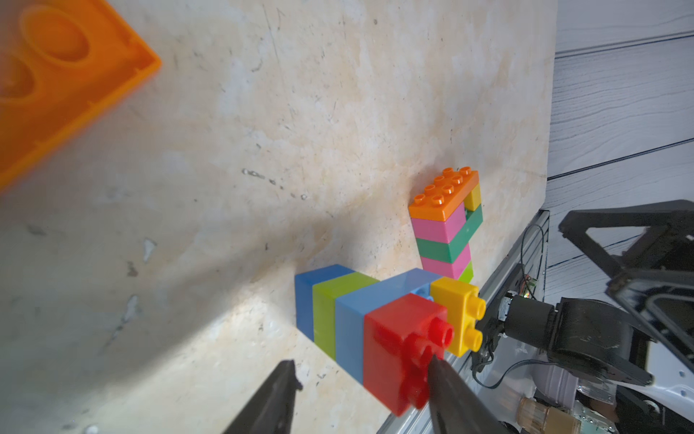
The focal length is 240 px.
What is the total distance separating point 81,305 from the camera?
3.18 inches

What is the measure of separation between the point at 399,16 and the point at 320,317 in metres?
0.183

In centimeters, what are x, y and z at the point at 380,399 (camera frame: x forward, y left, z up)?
(9.7, -1.0, -6.3)

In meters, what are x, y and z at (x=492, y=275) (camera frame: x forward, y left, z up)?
(0.358, -0.201, -0.062)

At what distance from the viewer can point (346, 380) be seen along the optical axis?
174mm

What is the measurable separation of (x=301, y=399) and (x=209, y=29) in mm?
180

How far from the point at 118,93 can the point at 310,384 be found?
15.7cm

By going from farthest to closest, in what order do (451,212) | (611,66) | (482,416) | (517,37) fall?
(611,66) > (517,37) > (451,212) > (482,416)

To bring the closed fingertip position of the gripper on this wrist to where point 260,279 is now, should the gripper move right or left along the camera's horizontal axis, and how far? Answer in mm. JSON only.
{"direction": "left", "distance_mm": 47}

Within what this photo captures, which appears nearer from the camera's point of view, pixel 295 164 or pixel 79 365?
pixel 79 365

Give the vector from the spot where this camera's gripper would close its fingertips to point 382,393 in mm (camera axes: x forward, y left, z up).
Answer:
(1, -11, -10)

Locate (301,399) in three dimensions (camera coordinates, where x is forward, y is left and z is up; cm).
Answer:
(14.8, 3.3, -9.7)

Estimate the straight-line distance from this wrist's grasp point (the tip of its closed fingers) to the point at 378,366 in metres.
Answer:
0.009

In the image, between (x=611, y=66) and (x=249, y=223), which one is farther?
(x=611, y=66)

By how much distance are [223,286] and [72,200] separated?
2.19 inches

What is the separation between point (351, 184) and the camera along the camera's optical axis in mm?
152

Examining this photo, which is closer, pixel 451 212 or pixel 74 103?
pixel 74 103

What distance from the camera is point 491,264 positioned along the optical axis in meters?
0.348

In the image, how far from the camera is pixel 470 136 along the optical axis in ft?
0.824

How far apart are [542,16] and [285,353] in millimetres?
519

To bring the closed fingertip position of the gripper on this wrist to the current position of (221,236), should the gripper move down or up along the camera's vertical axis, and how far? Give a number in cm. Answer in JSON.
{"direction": "up", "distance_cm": 4.8}

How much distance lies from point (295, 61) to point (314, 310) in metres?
0.115

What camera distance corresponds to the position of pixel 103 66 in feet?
0.226

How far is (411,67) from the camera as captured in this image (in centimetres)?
17.5

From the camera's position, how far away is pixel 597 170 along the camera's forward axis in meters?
0.490

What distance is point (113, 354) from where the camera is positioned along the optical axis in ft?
0.288

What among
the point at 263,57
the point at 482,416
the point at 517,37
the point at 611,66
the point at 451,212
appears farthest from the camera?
the point at 611,66
